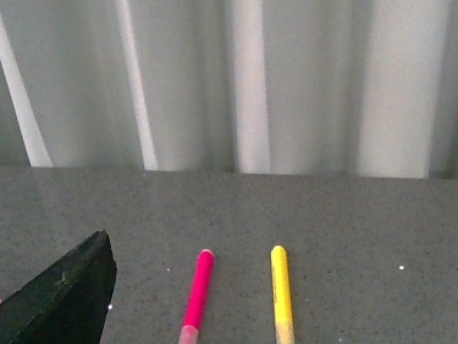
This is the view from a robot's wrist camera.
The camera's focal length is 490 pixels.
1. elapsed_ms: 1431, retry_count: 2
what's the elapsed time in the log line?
The elapsed time is 1431 ms.
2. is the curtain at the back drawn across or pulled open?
drawn across
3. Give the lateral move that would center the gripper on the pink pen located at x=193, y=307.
Left by 7.4 centimeters.
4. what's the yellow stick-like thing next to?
It's next to a pink stick-like thing, on the dark grey surface.
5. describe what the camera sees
A pink and a yellow pen-like object lie on a dark speckled surface in front of a pale grey curtain, with a black gripper part at the lower left.
